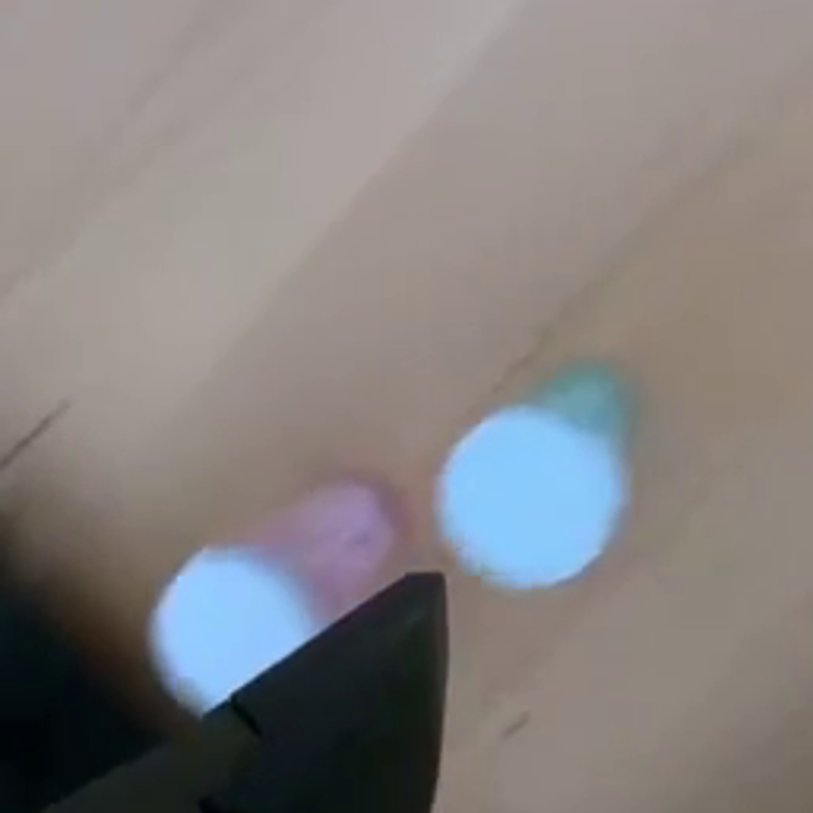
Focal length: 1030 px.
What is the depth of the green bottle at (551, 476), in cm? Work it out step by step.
Actual span ~ 2.9 cm
Edges: (441, 476), (631, 476)
Span in the image = 631 - 441 = 190 px
Distance = focal length * actual span / span in the image = 1030 * 2.9 / 190 = 15.7 cm
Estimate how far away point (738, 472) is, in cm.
21.1
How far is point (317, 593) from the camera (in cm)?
17.0
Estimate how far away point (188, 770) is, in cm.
6.4
